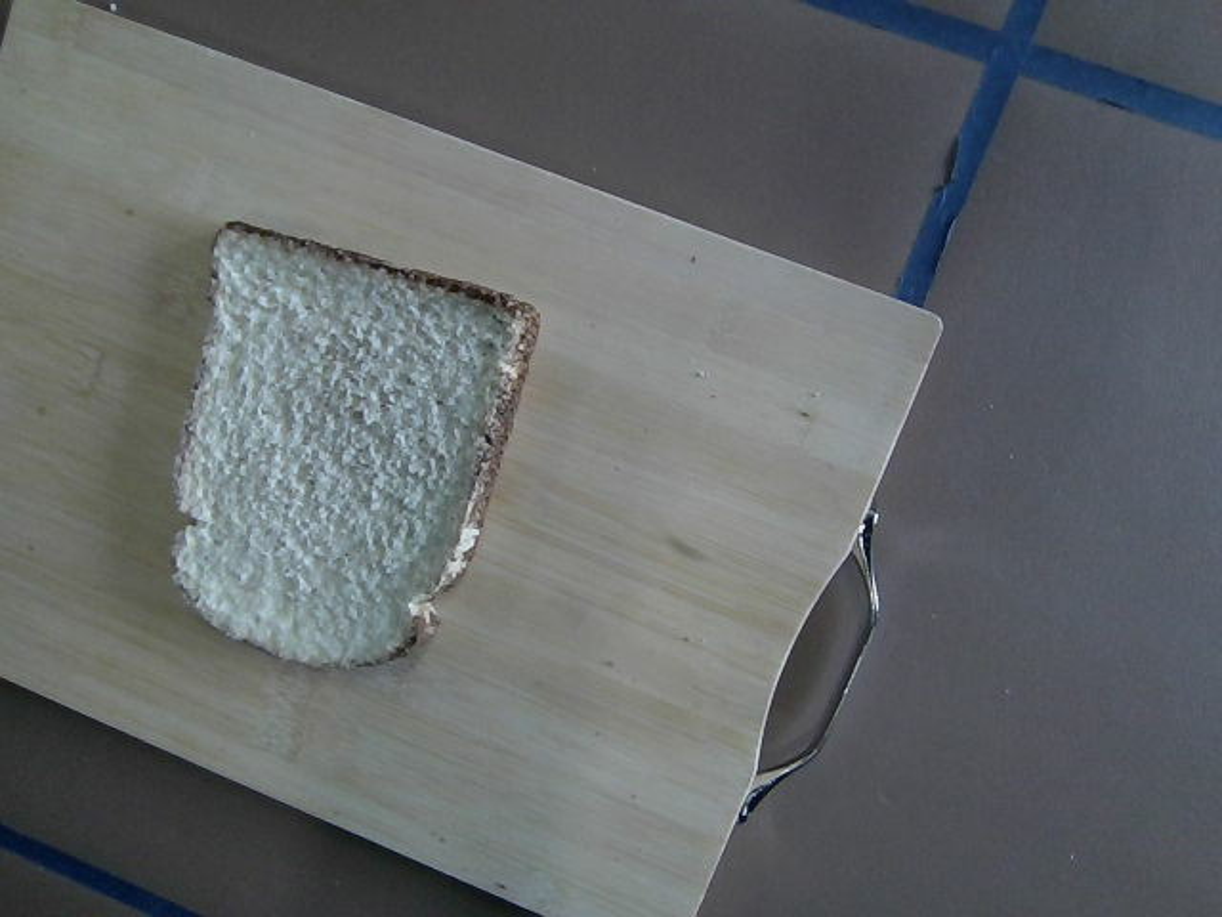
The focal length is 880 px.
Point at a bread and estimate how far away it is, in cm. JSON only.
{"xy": [358, 386], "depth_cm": 30.8}
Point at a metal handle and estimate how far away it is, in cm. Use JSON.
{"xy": [766, 782], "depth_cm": 31.5}
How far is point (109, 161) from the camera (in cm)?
31.2
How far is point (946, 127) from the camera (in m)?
0.292
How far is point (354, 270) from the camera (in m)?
0.301
